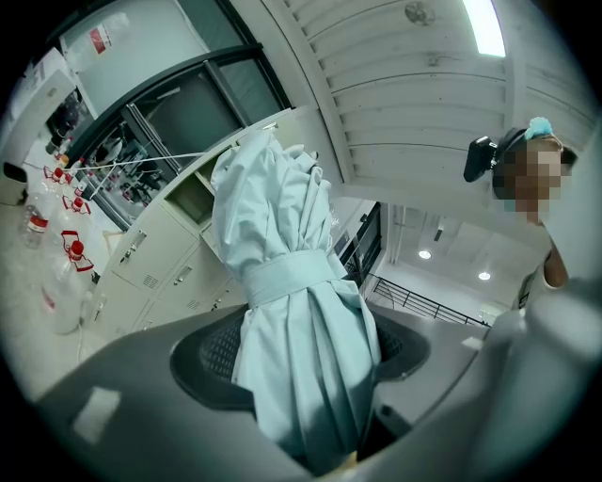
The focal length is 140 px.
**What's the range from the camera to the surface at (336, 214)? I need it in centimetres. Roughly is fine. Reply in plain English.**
The surface at (336, 214) appears at a camera distance of 224 centimetres.

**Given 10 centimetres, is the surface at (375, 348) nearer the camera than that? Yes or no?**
Yes

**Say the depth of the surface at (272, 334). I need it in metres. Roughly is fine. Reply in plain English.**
From the viewpoint of this photo, the surface at (272, 334) is 0.06 metres away.

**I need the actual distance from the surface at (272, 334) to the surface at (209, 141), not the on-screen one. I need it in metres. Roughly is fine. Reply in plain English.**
The actual distance between the surface at (272, 334) and the surface at (209, 141) is close to 1.61 metres.

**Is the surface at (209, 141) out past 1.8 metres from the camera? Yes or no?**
No

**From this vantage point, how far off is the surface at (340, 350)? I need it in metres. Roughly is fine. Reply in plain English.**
The distance from the camera to the surface at (340, 350) is 0.05 metres.

